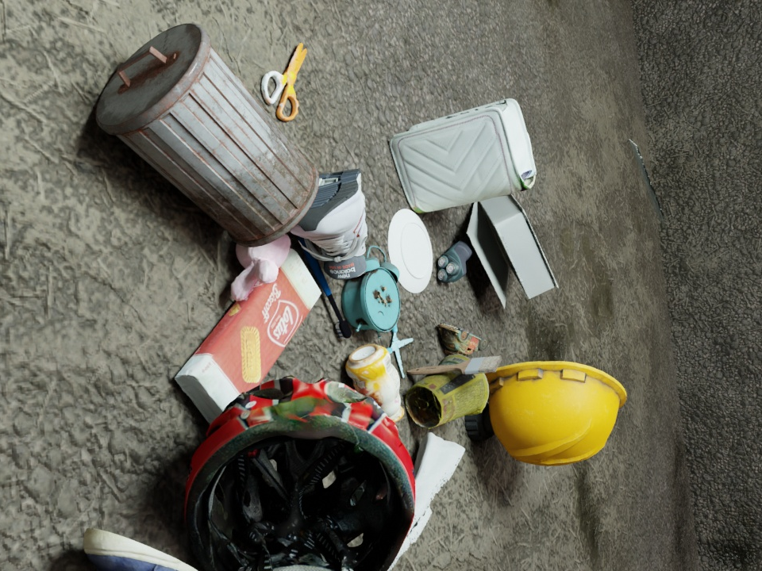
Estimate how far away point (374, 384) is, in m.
0.947
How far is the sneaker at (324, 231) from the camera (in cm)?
89.0
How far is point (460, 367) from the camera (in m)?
1.068
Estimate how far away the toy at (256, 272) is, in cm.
81.2
